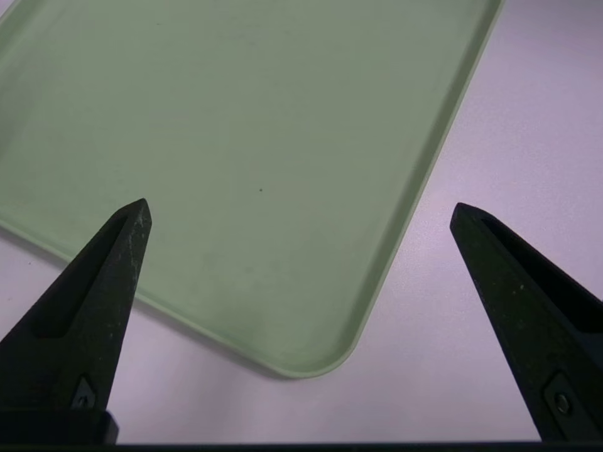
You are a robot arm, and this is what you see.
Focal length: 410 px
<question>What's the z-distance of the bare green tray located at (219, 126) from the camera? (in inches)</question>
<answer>9.7in</answer>
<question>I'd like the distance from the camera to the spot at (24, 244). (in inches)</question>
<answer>8.4in</answer>
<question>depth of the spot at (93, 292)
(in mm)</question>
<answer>80mm</answer>
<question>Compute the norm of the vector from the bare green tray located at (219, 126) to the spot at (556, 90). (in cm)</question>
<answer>24.2cm</answer>
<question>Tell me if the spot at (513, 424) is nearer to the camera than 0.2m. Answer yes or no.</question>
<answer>no</answer>
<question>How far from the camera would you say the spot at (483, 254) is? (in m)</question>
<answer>0.108m</answer>
